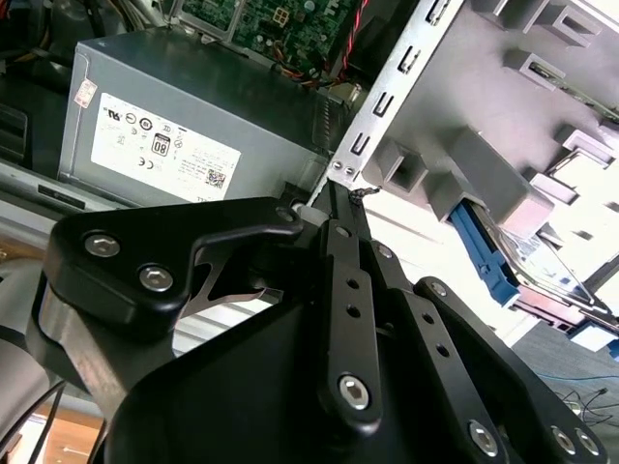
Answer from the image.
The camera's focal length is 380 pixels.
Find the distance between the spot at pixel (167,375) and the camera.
The spot at pixel (167,375) sits about 2.4 inches away.
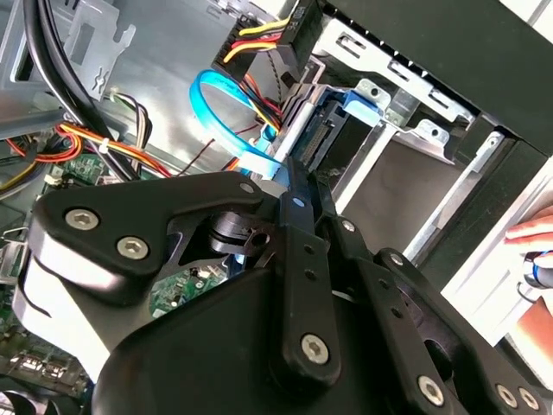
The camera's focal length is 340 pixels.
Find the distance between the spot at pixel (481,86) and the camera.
The spot at pixel (481,86) sits about 5.5 inches away.
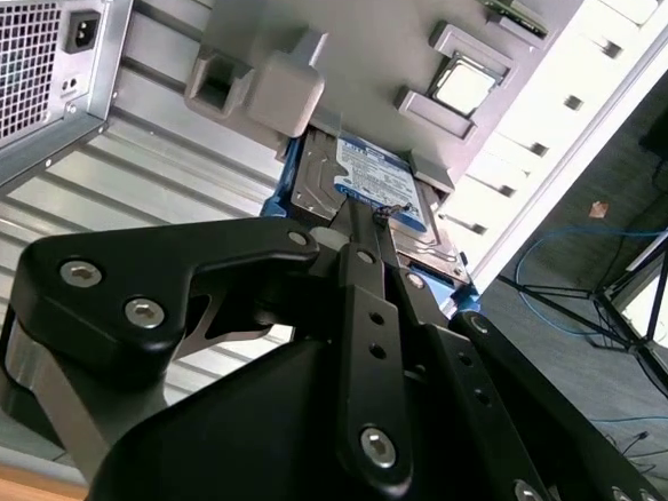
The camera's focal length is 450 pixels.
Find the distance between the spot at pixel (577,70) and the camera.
The spot at pixel (577,70) sits about 12.7 inches away.
